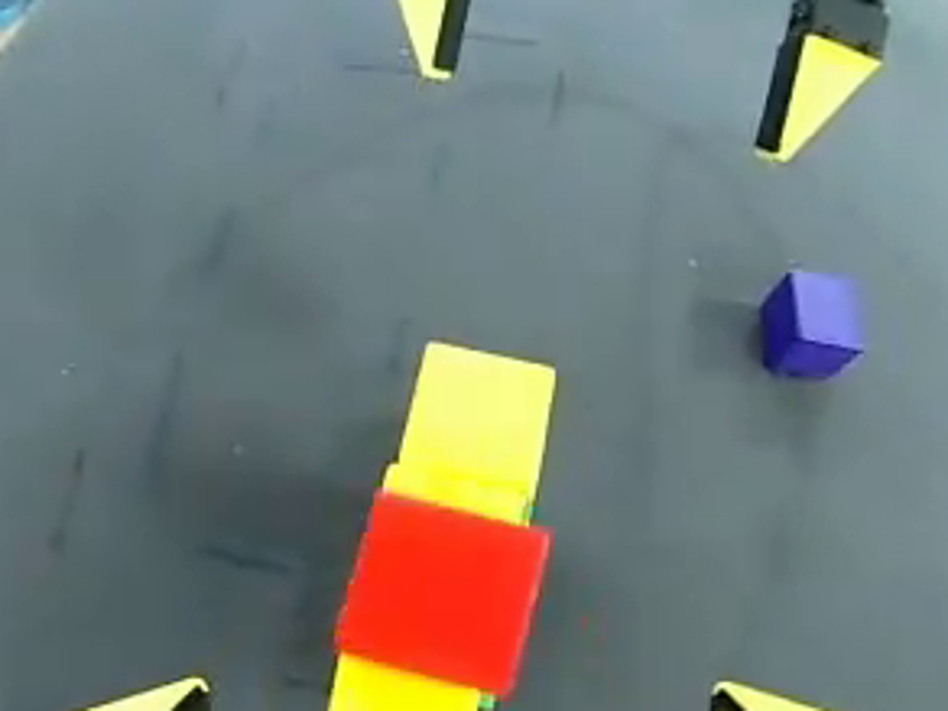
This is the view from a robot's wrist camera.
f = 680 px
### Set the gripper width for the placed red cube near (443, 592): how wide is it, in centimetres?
3.1 cm.

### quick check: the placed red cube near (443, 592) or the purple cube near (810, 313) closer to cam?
The placed red cube.

